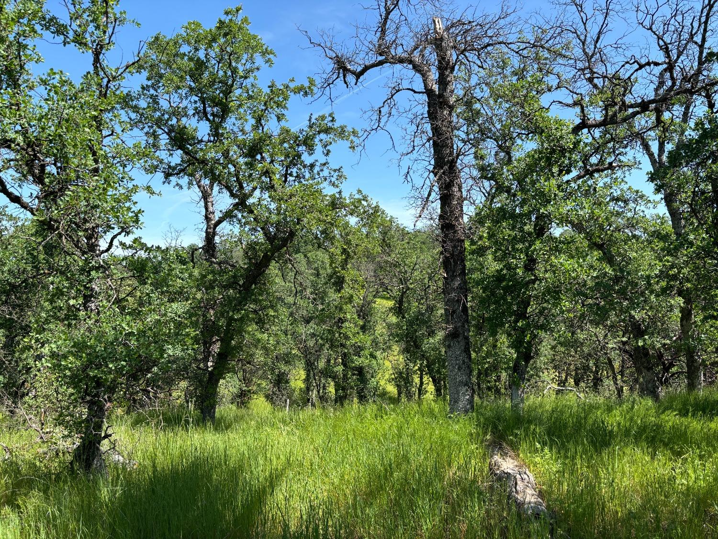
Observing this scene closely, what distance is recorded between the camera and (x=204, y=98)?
35.9ft

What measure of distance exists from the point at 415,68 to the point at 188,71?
6847 millimetres

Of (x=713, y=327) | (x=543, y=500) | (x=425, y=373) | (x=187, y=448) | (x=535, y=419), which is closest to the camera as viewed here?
(x=543, y=500)

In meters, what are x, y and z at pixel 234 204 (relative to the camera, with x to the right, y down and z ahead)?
(-3.55, -1.85, 10.97)

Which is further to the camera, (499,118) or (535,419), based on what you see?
(499,118)

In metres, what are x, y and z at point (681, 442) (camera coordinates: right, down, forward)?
(4.63, 2.48, 5.50)

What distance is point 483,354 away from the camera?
1573 cm

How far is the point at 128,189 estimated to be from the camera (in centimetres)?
611

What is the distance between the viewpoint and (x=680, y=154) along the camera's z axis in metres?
6.67

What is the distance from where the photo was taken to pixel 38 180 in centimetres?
582

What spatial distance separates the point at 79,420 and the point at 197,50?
32.3 ft

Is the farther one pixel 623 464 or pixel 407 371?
pixel 407 371

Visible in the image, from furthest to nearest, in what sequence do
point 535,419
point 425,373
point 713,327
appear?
point 425,373 → point 713,327 → point 535,419

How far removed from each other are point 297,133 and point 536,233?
279 inches

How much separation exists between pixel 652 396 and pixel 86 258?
15.7m

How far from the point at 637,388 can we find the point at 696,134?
13431 mm

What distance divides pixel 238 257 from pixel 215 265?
1.02 m

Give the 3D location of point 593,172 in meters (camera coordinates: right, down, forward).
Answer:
(5.20, -2.15, 8.50)

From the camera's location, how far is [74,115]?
5480 mm

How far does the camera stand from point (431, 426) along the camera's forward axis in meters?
6.02

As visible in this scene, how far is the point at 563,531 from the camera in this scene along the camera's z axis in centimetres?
327

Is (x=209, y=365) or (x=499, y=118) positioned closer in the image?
(x=499, y=118)

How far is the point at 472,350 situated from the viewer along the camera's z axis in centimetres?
1662
